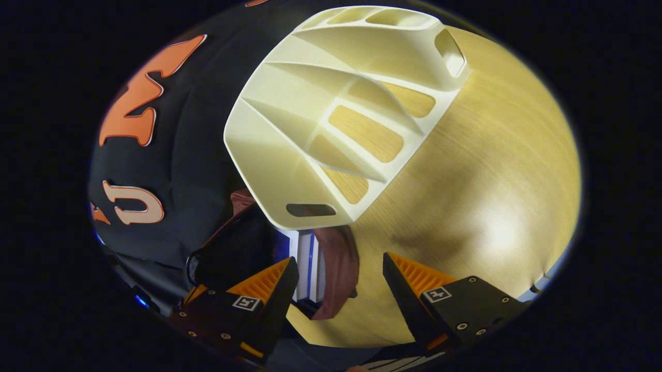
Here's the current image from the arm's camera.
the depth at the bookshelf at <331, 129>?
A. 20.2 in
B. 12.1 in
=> B
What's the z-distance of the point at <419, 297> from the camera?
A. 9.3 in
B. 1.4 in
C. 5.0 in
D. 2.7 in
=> D
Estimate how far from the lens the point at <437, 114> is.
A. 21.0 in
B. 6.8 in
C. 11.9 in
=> B
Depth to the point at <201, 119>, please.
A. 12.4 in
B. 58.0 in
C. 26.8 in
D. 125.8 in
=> A
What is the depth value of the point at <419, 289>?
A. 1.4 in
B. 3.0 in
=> B
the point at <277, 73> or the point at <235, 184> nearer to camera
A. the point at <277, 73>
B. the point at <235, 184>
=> A
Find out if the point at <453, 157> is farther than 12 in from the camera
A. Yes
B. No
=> B
